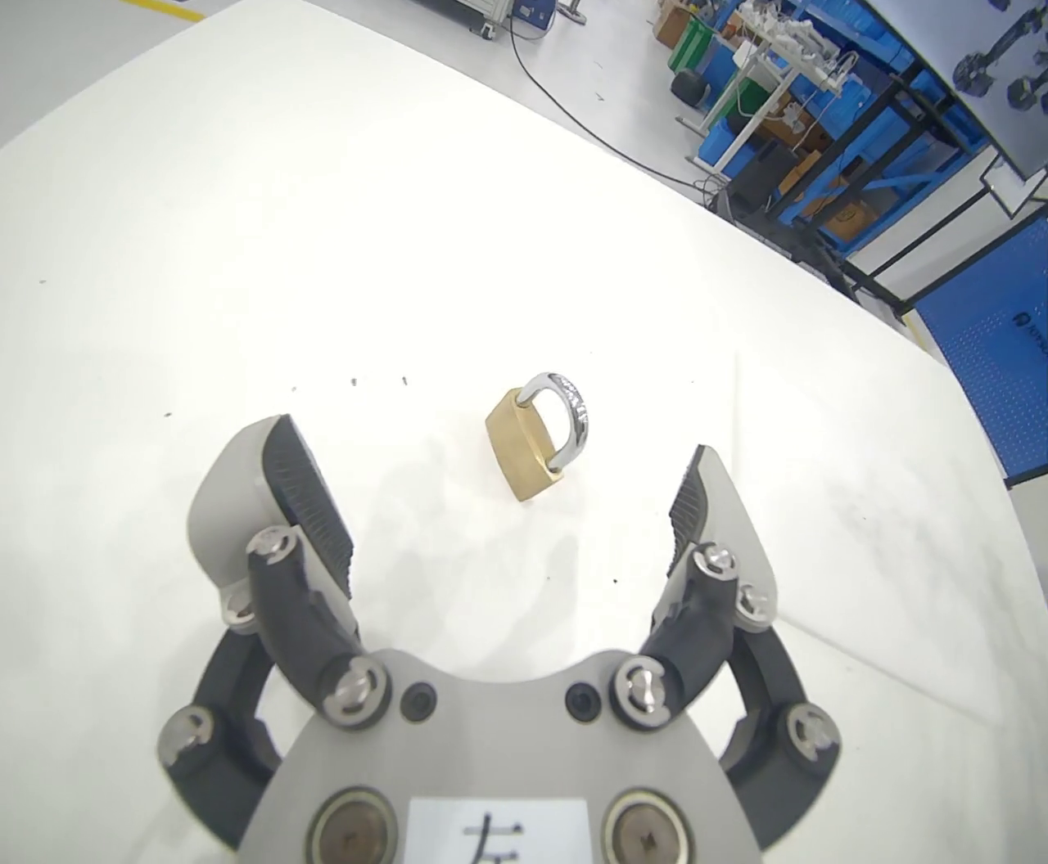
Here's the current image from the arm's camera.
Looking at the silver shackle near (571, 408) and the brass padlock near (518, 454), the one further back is the brass padlock.
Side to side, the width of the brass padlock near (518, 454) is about 4.0 centimetres.
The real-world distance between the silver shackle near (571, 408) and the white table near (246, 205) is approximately 20.4 centimetres.
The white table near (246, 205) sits 19.9 centimetres from the camera.
